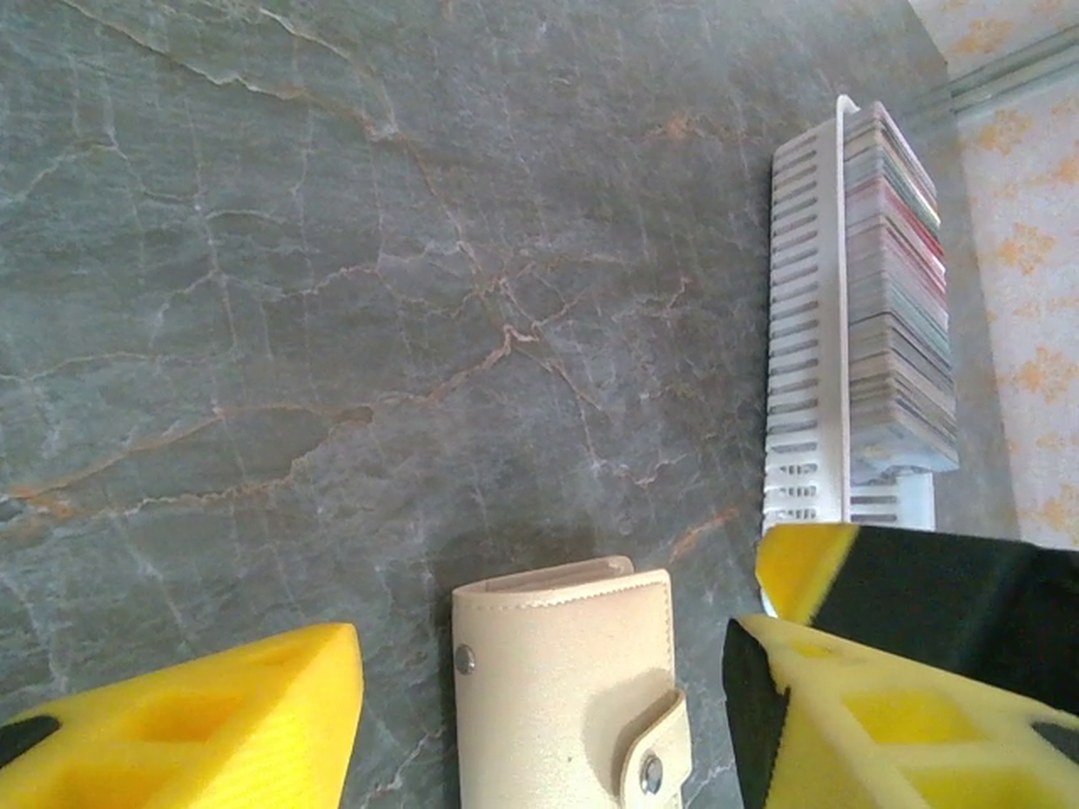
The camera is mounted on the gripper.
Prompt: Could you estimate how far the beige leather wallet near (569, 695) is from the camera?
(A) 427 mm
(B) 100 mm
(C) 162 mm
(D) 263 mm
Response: (C)

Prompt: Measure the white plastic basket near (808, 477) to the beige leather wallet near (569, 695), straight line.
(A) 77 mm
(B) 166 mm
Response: (B)

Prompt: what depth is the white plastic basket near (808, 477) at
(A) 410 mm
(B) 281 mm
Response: (B)

